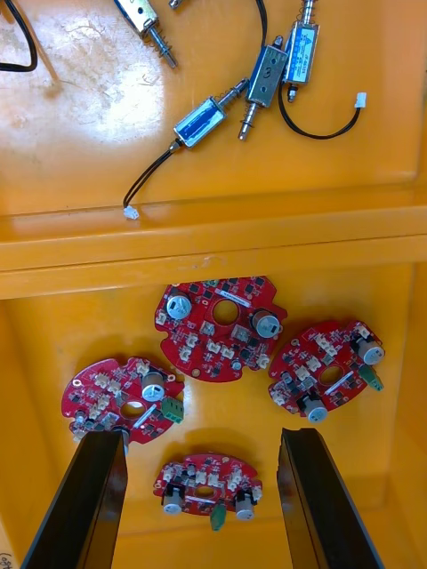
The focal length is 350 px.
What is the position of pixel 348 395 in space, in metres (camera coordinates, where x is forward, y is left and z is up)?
(0.286, -0.118, -0.098)

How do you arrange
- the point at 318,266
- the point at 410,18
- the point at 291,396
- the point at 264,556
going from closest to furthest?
the point at 318,266 → the point at 410,18 → the point at 291,396 → the point at 264,556

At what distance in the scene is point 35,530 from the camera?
272mm

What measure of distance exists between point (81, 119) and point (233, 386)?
0.220 metres

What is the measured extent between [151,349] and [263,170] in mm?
153

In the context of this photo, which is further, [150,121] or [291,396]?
[291,396]

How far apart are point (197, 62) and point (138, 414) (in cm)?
25.6

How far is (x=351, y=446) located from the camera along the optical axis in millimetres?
310

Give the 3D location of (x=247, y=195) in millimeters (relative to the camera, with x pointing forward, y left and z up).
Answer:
(233, -28, 54)

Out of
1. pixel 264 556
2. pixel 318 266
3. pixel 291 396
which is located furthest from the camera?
pixel 264 556

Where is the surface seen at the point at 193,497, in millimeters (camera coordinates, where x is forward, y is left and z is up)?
(307, 10, -197)

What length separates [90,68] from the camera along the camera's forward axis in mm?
206

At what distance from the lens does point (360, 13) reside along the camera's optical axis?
20.2 cm

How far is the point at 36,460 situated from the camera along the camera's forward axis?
27.8 cm

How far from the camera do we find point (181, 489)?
0.299 m

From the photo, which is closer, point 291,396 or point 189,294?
point 189,294

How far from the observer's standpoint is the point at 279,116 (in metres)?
0.219

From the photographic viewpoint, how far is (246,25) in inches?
7.95

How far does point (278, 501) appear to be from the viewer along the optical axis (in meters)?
0.325

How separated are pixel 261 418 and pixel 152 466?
10.5cm

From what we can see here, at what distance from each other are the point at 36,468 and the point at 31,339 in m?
0.111

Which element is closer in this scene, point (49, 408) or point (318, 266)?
point (318, 266)

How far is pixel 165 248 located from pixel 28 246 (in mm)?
68
